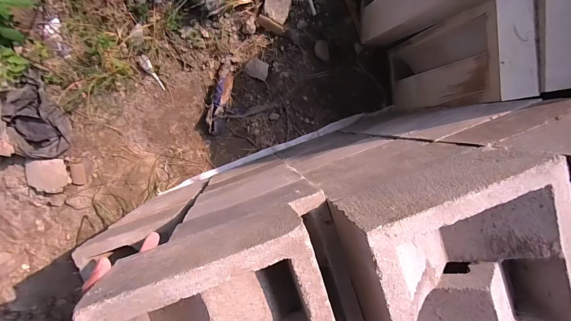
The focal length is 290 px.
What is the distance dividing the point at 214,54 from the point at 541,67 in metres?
0.786

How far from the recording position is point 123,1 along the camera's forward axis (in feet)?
2.685

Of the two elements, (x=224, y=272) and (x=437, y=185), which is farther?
(x=437, y=185)

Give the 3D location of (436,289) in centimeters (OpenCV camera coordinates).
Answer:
(15.6, 13.3, 30.5)

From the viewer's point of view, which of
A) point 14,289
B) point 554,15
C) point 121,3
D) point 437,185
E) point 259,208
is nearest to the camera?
point 437,185

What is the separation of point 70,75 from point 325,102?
0.750 meters

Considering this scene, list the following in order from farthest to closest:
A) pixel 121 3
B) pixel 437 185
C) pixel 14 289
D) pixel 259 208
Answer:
pixel 14 289
pixel 121 3
pixel 259 208
pixel 437 185

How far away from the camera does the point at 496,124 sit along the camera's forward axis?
0.427 m

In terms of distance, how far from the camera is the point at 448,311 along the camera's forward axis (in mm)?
307

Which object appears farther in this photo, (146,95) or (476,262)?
(146,95)

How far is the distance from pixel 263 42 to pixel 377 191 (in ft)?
2.271

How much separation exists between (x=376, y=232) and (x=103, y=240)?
52.3cm

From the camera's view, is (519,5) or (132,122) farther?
(132,122)

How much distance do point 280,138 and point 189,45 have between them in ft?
1.267

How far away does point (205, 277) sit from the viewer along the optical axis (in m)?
0.248

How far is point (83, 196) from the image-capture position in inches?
36.00

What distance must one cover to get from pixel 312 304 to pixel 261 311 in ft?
0.188

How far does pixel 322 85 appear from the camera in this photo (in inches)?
36.64

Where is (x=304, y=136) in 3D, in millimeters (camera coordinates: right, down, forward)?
(61, -79, 950)

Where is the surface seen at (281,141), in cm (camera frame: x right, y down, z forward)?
(-1.4, -6.2, 94.8)

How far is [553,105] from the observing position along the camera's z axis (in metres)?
0.422

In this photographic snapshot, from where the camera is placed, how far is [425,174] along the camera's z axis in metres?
0.336

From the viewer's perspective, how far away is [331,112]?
953 millimetres
